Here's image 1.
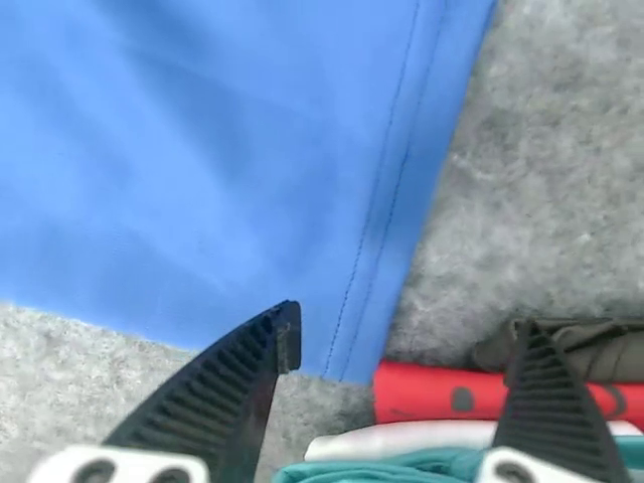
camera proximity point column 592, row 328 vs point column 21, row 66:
point column 21, row 66
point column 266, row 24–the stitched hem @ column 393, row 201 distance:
6.8 centimetres
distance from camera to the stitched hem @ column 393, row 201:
15.6 centimetres
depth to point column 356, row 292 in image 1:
17.3 centimetres
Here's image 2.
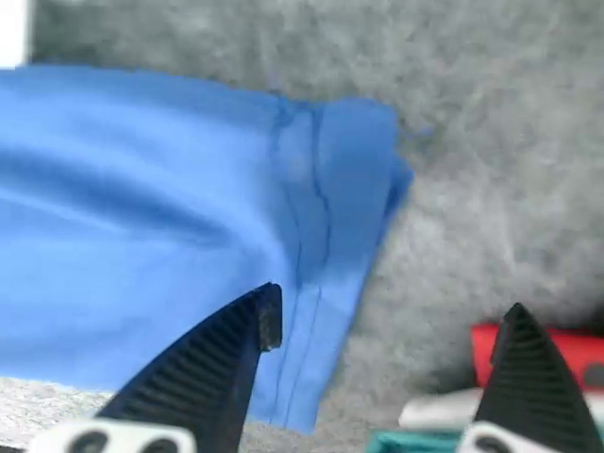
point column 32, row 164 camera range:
11.3 centimetres
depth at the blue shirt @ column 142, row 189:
11.7 centimetres
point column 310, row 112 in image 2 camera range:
9.8 centimetres
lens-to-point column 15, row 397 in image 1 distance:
20.1 centimetres
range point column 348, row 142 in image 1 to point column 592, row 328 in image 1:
11.0 centimetres
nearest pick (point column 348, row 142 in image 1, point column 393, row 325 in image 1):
point column 348, row 142 in image 1
